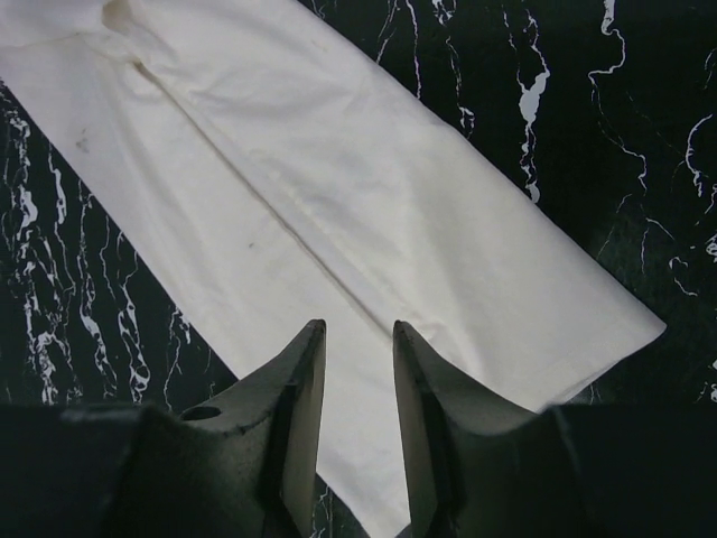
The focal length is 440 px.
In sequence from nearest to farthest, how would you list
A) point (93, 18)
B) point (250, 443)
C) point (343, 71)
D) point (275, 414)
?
point (250, 443), point (275, 414), point (343, 71), point (93, 18)

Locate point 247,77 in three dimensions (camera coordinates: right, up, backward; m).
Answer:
(-0.086, 0.145, -0.322)

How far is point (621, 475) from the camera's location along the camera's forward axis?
0.031 m

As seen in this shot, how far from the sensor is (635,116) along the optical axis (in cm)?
23.1

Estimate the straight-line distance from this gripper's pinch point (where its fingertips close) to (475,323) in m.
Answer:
0.151

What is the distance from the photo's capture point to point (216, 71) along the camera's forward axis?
33.2cm

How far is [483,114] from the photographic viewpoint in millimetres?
262

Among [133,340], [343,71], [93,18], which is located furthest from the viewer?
[133,340]

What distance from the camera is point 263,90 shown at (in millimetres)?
318

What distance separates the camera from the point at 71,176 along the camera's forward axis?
1.356 ft

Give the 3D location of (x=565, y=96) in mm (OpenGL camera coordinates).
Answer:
(113, 99, -243)

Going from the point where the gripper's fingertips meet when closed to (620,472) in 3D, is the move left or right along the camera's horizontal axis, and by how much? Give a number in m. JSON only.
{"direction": "right", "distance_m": 0.020}

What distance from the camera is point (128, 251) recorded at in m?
0.396

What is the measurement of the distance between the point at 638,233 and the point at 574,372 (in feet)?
0.288

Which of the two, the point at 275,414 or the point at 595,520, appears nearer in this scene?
the point at 595,520

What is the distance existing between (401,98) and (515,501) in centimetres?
27.2

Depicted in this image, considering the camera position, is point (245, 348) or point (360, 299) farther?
point (245, 348)

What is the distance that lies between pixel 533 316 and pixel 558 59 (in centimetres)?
14.7

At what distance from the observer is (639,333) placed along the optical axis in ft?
0.802

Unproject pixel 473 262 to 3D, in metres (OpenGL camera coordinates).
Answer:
(0.069, 0.007, -0.276)

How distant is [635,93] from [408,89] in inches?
5.00

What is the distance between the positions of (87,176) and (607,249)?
43.1cm

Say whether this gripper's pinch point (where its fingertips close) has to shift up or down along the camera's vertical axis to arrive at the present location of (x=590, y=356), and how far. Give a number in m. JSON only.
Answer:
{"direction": "down", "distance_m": 0.029}

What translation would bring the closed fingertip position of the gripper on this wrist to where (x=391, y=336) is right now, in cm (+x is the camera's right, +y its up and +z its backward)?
(2.1, -2.4, -15.3)

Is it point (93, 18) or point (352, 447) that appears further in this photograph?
point (93, 18)

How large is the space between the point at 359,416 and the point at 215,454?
0.936 feet

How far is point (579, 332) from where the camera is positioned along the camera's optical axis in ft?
0.842
